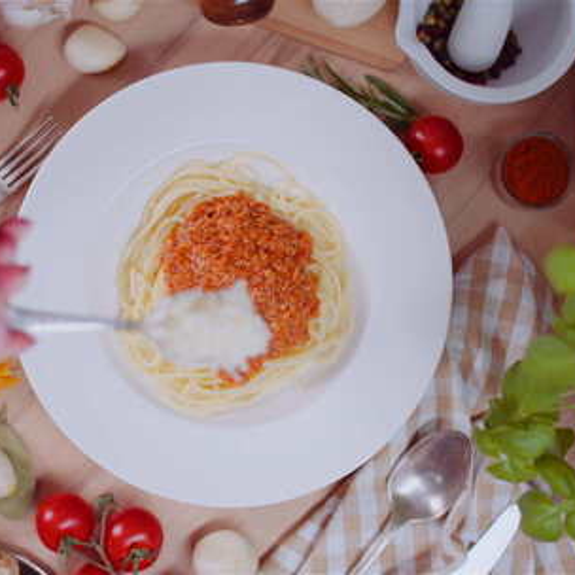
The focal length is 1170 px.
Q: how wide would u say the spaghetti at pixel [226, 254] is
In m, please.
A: I'd put it at 0.155 meters.
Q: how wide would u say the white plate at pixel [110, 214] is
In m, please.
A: I'd put it at 0.277 meters.
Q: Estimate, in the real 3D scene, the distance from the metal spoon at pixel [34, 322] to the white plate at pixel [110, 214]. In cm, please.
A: It comes to 19.3 centimeters.
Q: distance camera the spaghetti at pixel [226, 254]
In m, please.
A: Around 0.775 meters.
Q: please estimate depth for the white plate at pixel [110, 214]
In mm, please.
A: The camera is 772 millimeters from the white plate at pixel [110, 214].
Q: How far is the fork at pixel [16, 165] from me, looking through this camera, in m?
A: Roughly 0.762 meters from the viewpoint.
